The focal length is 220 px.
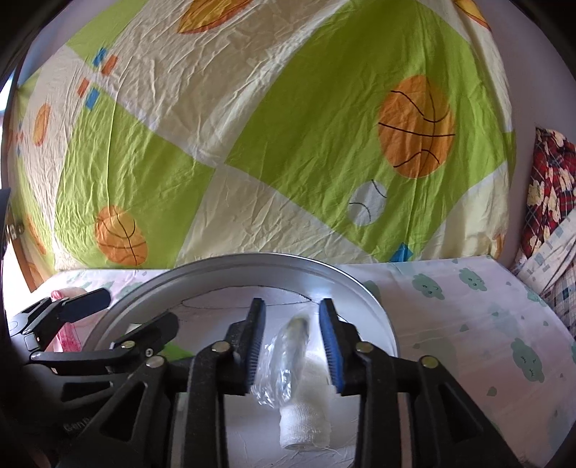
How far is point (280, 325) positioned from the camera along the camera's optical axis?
23.7 cm

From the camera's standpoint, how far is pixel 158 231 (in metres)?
0.35

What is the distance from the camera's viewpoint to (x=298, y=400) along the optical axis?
4.79 inches

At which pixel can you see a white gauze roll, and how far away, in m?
[305,421], 0.107 m

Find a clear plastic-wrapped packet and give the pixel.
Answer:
(288, 360)

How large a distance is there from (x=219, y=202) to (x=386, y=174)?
10.13 inches

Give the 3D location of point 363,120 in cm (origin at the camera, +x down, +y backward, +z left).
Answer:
(-18.1, -26.5, -10.4)

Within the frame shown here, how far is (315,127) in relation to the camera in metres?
0.28

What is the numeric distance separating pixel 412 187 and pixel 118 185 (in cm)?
48.7

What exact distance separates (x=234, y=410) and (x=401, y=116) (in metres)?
0.40

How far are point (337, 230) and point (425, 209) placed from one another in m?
0.15

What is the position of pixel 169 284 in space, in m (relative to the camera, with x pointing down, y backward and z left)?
(0.047, -0.250, 0.155)

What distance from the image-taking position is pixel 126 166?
0.904 ft

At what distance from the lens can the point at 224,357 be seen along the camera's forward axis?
7.5cm

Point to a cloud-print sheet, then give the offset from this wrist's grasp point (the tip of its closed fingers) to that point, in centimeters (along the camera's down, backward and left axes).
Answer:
(468, 324), offset (5.4, -5.9, -21.2)

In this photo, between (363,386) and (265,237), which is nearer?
(363,386)

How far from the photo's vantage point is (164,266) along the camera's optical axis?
39.6cm

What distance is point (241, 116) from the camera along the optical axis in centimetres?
25.5

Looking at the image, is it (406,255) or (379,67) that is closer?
(379,67)

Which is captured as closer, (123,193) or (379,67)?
(379,67)
